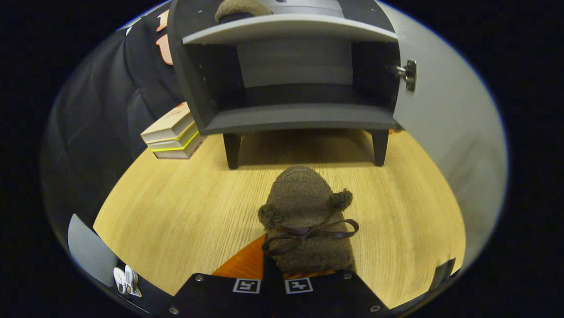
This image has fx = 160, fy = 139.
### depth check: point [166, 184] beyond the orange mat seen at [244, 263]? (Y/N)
Y

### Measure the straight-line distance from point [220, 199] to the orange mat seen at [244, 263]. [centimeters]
About 21.3 cm

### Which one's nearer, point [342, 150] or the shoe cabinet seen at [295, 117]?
The shoe cabinet seen at [295, 117]

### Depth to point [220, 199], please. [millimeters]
About 279 mm

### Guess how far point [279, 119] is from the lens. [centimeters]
About 25.8 cm

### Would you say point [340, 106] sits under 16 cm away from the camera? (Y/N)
N

